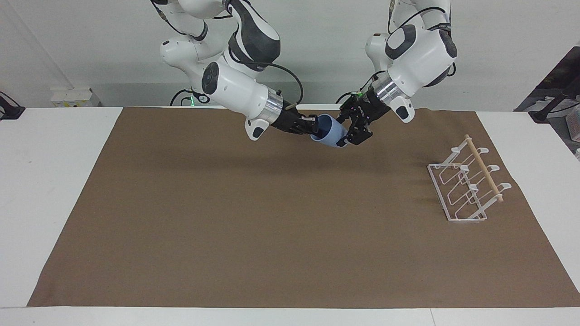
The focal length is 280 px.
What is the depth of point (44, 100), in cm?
192.7
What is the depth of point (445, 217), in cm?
95.0
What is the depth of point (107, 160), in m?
1.059
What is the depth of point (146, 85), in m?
1.868
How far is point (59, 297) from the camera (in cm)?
77.6
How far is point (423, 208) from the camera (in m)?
0.967
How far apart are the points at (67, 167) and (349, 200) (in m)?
1.048
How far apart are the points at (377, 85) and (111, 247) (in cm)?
91.1
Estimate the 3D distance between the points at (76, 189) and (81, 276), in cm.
32.3
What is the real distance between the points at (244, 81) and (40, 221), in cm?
86.9
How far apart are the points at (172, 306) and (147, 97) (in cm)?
160.0
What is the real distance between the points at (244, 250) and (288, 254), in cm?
14.0
